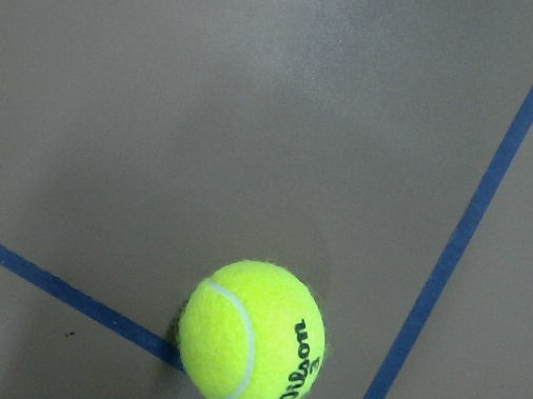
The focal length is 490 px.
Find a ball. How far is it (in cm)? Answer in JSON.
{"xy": [252, 336], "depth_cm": 20.2}
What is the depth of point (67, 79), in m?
0.27
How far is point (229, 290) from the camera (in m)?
0.22
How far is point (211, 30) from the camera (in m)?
0.28
